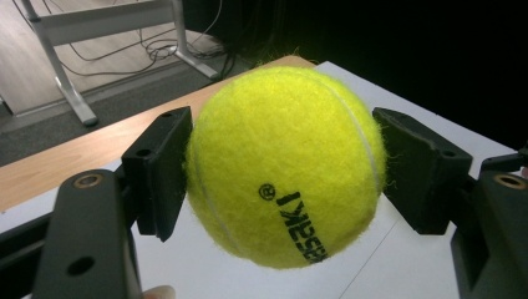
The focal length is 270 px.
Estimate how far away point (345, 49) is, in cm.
127.5
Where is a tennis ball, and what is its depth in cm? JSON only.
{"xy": [284, 165], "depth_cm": 7.7}
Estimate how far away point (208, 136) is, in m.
0.08
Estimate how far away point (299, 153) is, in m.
0.08
